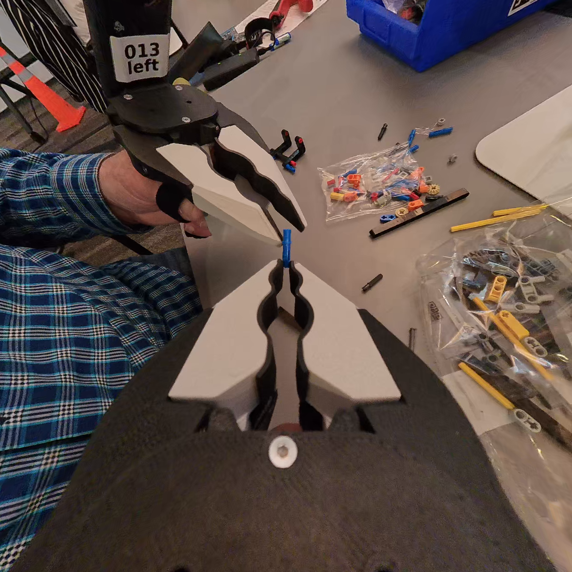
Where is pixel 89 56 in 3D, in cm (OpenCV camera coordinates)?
(-108.4, -126.9, 132.6)

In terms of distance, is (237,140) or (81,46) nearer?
(237,140)

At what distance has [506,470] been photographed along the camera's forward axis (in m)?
0.160

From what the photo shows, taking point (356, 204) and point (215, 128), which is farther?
point (356, 204)

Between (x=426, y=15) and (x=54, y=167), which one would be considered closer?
(x=54, y=167)

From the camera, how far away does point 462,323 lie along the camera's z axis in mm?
201

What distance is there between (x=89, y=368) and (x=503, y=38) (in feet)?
2.007

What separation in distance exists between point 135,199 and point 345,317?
0.218 m

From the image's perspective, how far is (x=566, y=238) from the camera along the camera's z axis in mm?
204

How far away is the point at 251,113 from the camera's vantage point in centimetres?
42.9

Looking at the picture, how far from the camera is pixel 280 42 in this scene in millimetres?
518

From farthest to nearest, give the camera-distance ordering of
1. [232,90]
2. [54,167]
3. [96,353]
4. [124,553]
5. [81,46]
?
[81,46]
[232,90]
[54,167]
[96,353]
[124,553]

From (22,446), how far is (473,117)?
0.498 m

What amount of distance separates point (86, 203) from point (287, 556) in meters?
0.297

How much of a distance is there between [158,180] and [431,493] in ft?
0.629

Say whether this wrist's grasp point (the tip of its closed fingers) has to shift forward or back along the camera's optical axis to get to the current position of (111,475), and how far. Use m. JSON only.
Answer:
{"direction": "back", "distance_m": 0.104}

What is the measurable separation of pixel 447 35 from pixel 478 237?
28.7cm

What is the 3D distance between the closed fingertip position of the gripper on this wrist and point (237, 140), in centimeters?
10.7

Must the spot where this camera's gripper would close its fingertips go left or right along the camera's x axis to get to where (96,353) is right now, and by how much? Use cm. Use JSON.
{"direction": "left", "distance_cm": 16.0}

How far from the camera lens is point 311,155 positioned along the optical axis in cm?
34.0

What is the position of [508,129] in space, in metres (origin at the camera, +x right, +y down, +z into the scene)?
(0.242, -0.170, 0.260)

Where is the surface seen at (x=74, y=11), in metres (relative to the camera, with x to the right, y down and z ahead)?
(-1.151, -1.498, 1.309)

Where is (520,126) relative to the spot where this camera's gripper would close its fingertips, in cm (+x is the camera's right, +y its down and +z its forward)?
(25.1, -15.6, 10.5)

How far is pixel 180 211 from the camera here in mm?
176

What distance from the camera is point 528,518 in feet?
0.488

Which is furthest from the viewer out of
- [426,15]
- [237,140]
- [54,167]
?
[426,15]

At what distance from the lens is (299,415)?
0.212 metres
